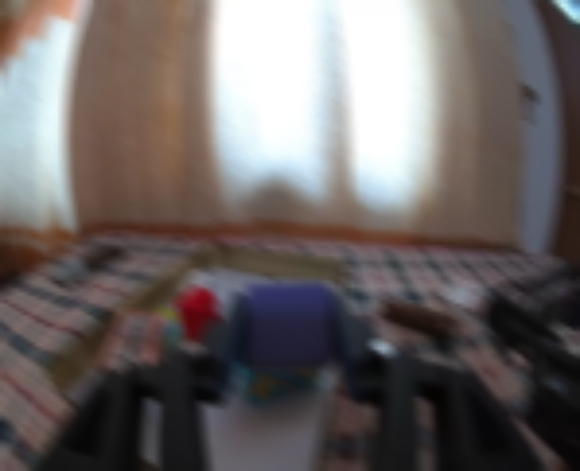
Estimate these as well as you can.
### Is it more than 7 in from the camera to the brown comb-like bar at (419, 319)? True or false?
True

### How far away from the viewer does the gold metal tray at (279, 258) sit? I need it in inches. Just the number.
13.6

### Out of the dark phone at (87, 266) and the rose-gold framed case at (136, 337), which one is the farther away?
dark phone

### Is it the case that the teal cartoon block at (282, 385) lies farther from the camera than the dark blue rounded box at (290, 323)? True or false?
True

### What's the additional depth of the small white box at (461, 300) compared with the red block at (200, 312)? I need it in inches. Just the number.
3.2

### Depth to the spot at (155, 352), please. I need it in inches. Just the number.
6.3

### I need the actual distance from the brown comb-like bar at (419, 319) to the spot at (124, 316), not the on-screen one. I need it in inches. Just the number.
11.9

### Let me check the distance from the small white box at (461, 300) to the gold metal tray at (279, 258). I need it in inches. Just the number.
9.9

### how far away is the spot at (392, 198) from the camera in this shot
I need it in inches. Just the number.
18.9

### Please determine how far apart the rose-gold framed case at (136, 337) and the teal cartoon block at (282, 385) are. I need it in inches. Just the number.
4.7

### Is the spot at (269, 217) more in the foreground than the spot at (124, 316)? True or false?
False

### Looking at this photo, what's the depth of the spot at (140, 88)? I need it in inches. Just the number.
16.1

